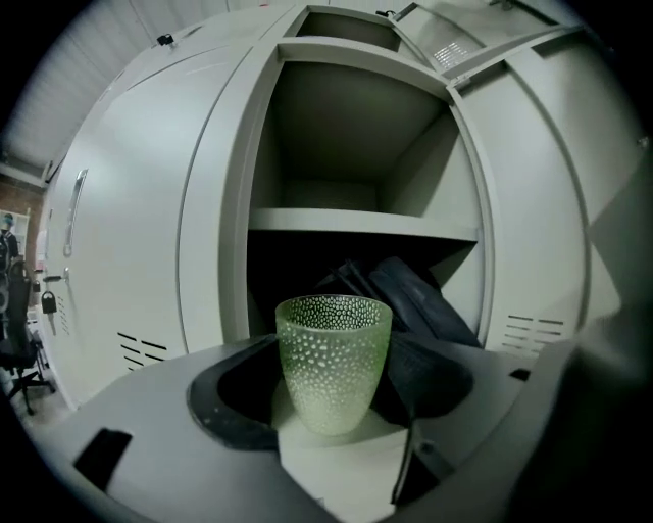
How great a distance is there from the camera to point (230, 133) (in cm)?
7.5

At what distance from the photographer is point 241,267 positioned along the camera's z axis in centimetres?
9.5

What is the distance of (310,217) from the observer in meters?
0.14

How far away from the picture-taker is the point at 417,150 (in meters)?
0.28

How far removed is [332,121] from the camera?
23.8cm

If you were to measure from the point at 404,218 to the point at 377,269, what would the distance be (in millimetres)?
63

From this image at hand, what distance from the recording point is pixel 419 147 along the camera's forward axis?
268 millimetres

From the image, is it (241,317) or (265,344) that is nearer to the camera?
(265,344)

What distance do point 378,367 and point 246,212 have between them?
0.13 metres

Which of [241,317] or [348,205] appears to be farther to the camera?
[348,205]

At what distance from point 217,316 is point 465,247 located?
1.011 ft

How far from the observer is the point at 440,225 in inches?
6.26

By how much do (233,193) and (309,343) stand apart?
9.7 cm

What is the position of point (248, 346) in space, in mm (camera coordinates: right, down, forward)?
(-39, 42, 65)

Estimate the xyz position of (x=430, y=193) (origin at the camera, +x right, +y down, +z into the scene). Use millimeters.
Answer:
(206, -137, 266)

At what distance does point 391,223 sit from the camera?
0.15 metres

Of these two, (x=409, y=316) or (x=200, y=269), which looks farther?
(x=409, y=316)

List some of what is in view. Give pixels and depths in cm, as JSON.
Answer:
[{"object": "green dotted cup", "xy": [333, 352], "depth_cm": 6.3}, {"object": "open grey locker", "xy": [358, 153], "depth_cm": 34.7}]
